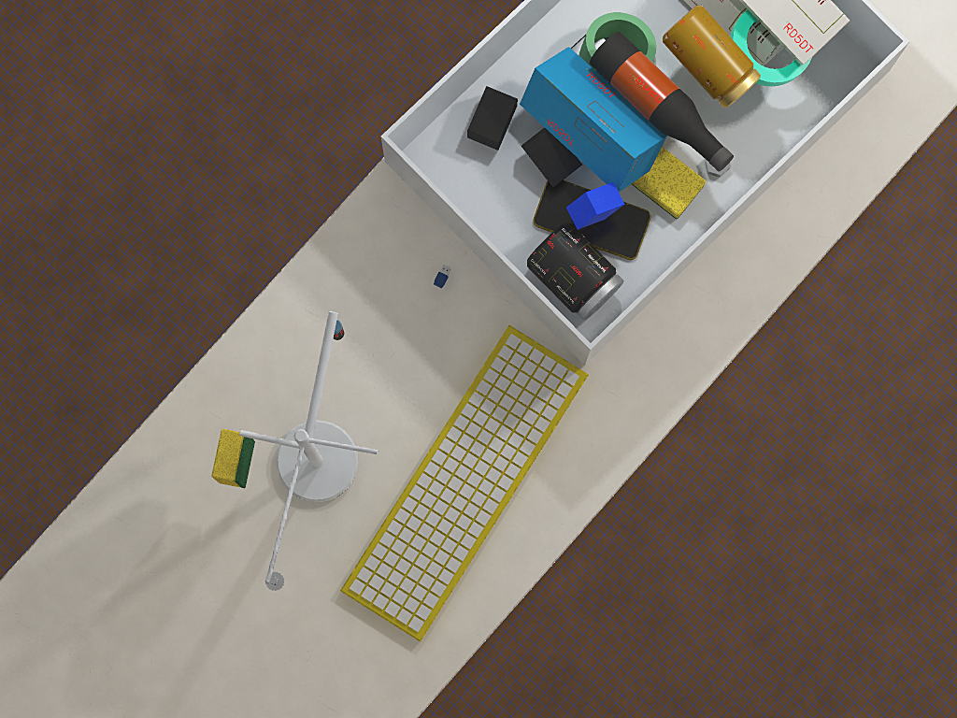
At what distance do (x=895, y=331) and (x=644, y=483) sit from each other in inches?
19.00

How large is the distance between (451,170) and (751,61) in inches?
17.47

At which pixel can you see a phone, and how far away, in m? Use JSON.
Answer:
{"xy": [601, 234], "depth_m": 3.647}

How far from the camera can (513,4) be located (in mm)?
4354

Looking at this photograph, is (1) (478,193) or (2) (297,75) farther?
(2) (297,75)

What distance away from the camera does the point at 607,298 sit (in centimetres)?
361.8

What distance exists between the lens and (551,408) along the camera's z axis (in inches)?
142.15

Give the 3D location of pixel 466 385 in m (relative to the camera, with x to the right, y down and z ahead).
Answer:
(-0.016, 0.037, 3.631)

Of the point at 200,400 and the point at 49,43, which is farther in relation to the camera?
the point at 49,43

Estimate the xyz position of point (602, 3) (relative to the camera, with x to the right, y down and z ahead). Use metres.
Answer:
(0.175, -0.501, 3.697)

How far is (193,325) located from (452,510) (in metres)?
0.855

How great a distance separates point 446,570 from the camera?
358.2 cm

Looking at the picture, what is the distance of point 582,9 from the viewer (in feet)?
12.125

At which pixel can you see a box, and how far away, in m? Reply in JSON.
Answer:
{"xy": [550, 156], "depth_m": 3.618}

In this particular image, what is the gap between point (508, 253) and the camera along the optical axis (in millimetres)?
3652

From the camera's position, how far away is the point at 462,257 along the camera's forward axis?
3.654 m

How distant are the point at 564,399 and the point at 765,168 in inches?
17.00

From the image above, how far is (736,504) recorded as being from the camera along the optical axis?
425.1cm
